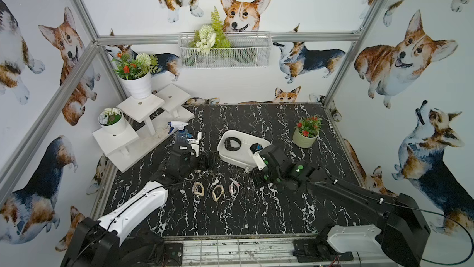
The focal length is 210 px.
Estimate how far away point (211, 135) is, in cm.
110.1
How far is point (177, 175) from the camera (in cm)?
64.1
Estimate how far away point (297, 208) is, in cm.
86.3
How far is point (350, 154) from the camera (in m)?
1.081
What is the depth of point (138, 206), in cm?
50.5
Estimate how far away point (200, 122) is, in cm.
116.2
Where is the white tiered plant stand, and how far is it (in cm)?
(151, 114), 91.3 cm
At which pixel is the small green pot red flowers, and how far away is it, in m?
(306, 132), 0.980 m
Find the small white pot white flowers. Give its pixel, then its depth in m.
(112, 120), 0.859 m
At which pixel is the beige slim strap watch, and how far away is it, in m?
(216, 198), 0.859 m
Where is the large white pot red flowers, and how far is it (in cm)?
(134, 73), 85.3 cm
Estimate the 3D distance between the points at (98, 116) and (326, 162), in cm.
104.8
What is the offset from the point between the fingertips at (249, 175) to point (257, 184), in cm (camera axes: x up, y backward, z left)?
-0.4, 11.1, -1.1
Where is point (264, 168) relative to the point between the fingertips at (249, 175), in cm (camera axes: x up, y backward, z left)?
4.8, 9.9, -3.5
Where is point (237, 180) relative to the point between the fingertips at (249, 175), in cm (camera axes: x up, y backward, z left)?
-5.2, -11.2, 3.8
